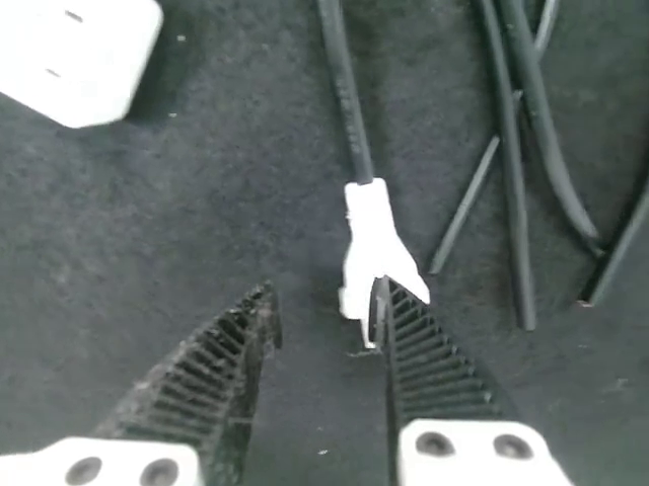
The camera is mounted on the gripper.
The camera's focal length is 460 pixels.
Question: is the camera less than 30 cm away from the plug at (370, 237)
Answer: Yes

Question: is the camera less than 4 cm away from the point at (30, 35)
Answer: No

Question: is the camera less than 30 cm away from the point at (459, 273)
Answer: Yes

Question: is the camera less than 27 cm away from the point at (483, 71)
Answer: Yes

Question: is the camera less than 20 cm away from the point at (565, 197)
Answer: Yes

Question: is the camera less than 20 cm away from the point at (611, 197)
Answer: Yes

